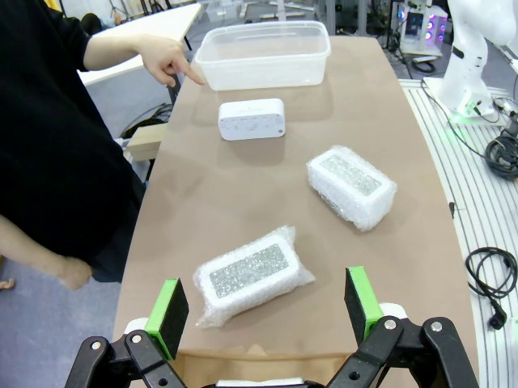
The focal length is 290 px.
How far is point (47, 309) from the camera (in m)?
1.398
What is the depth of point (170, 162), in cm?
61.4
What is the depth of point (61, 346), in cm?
127.1
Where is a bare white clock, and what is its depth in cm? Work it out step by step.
Location: (252, 120)
Endpoints: (217, 122), (284, 117)
Apparent size = √((284 - 217)² + (122 - 117)²) = 67 px
Physical size ≈ 13.5 cm
Distance = focal length × physical size / apparent size = 290 × 13.5 / 67 = 58.4 cm
